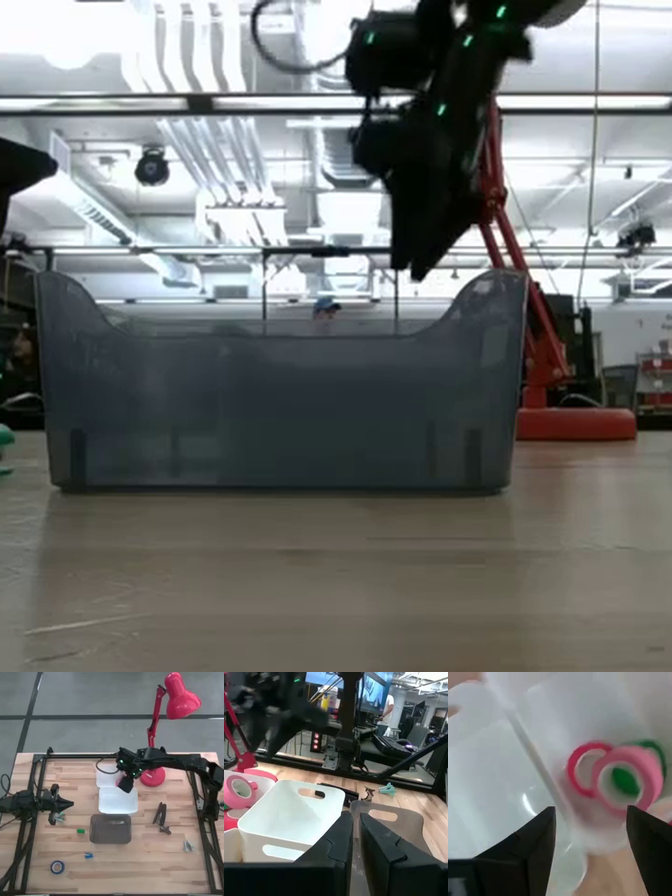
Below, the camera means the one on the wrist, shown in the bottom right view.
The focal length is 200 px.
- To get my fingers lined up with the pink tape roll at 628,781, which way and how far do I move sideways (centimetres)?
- 3.9 cm to the right, roughly.
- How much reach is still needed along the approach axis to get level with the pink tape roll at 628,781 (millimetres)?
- 88 mm along the approach axis.
